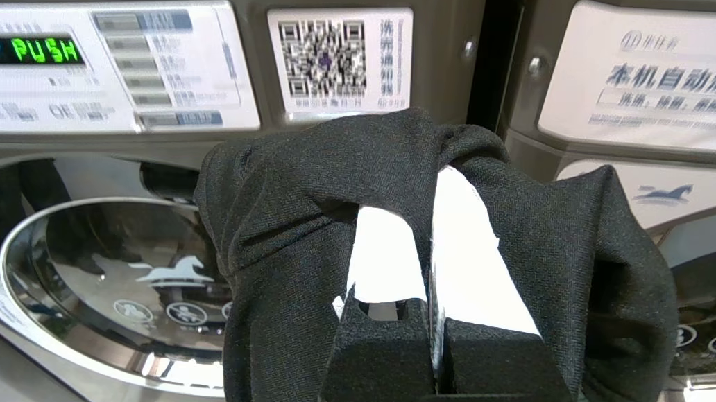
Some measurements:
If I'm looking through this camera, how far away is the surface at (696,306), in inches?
around 20.4 in

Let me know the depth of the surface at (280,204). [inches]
around 5.4 in

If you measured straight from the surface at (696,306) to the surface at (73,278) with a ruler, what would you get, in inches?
around 29.8 in

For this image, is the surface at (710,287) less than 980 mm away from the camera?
yes

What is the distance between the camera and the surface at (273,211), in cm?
around 13.8 cm

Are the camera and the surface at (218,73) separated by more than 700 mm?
no

